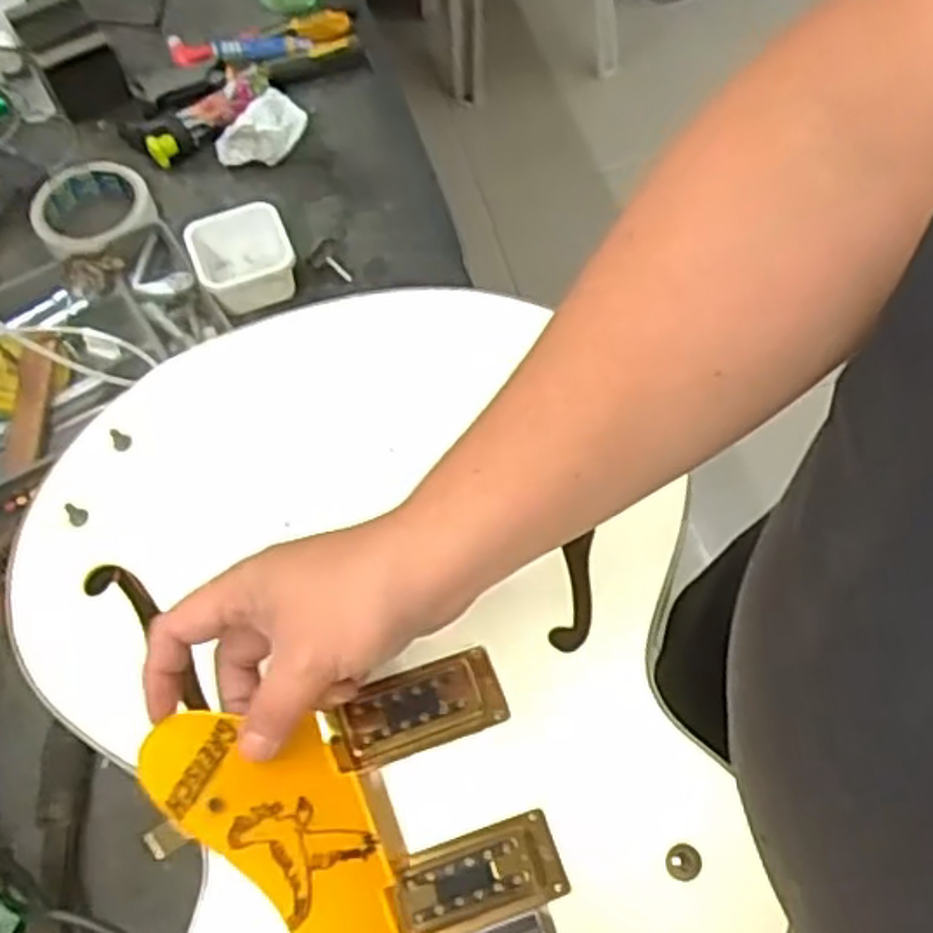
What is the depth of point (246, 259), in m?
0.751
